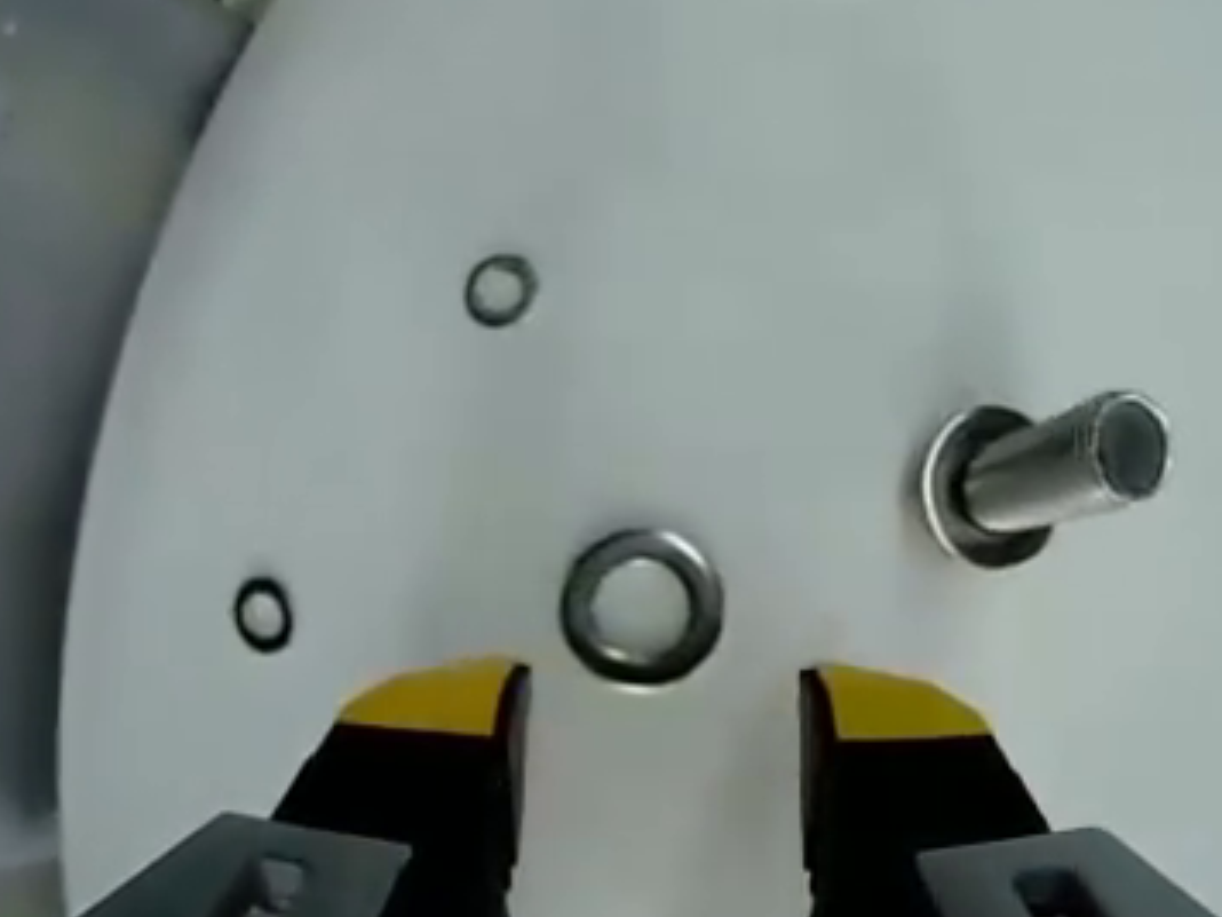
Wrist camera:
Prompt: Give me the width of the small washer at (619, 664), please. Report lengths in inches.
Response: 1.4 inches.

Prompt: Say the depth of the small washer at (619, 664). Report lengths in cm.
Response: 14.7 centimetres.

